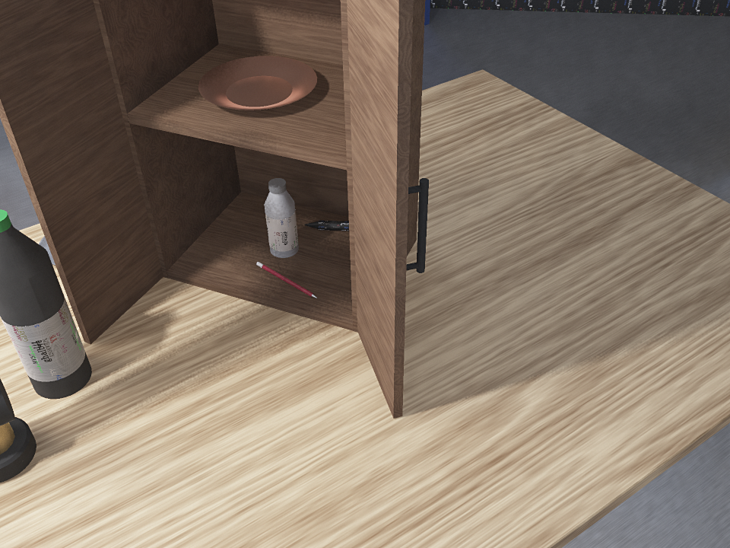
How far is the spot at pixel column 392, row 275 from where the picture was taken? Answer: 0.9 m.
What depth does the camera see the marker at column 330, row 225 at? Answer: 1.4 m.
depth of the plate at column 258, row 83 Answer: 1.2 m.
